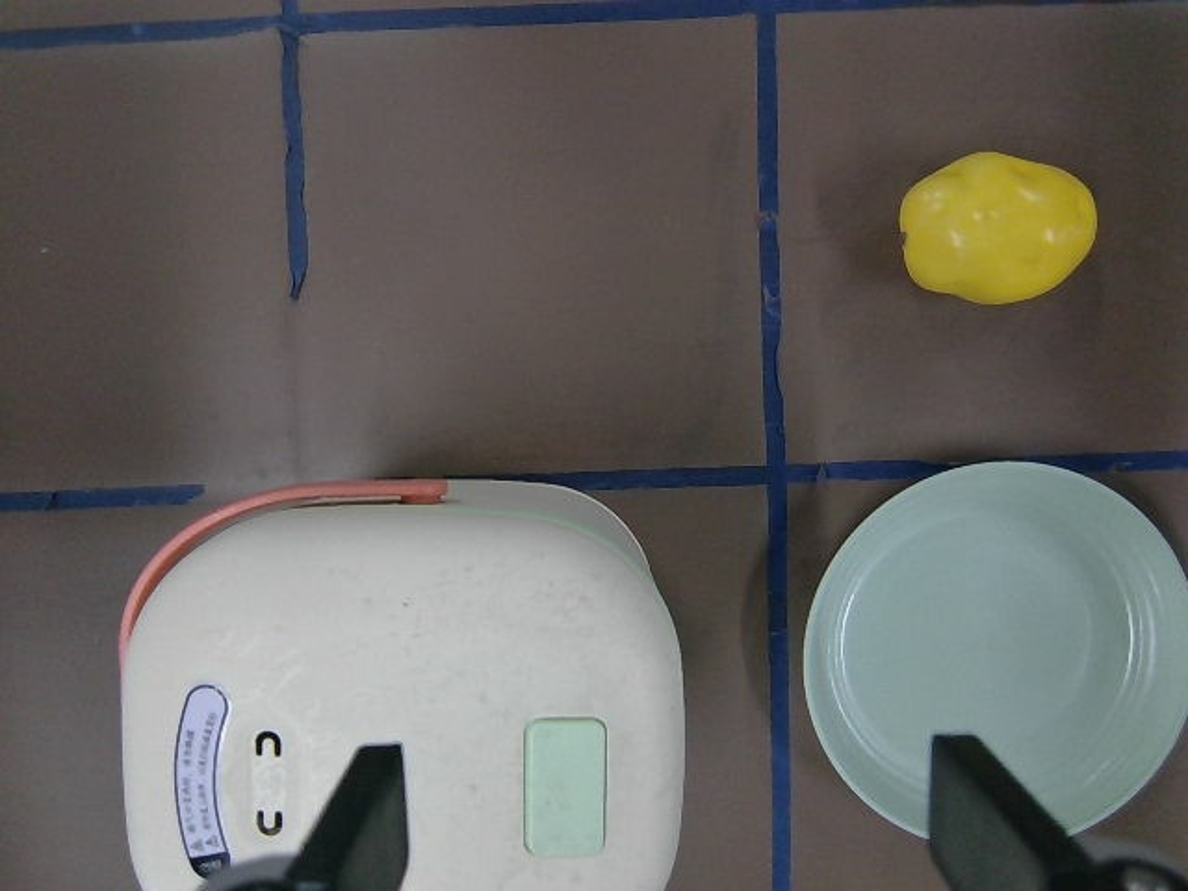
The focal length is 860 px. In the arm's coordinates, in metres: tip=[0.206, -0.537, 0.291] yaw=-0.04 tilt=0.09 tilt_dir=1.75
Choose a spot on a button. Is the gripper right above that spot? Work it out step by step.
Button: pixel (563, 747)
Going straight down, the gripper lands at: (643, 622)
Gap right in the picture ≈ -0.026 m
Gap up in the picture ≈ -0.038 m
Picture right, in the arm's axes = (cos(yaw), sin(yaw)) = (cos(-0.04), sin(-0.04)) = (0.999, -0.040)
Picture up, in the arm's axes = (-sin(yaw), cos(yaw)) = (0.040, 0.999)
Move = gap right * picture right + gap up * picture up = -0.026 * (0.999, -0.040) + (-0.038) * (0.040, 0.999) = (-0.027, -0.037) m
Target = tip + move = (0.206, -0.537) + (-0.027, -0.037) = (0.179, -0.574) m
Distance to move = sqrt((-0.027)^2 + (-0.037)^2) = 0.046 m
Lined up (within 0.02 m)? 0.046 >= 0.02, so no
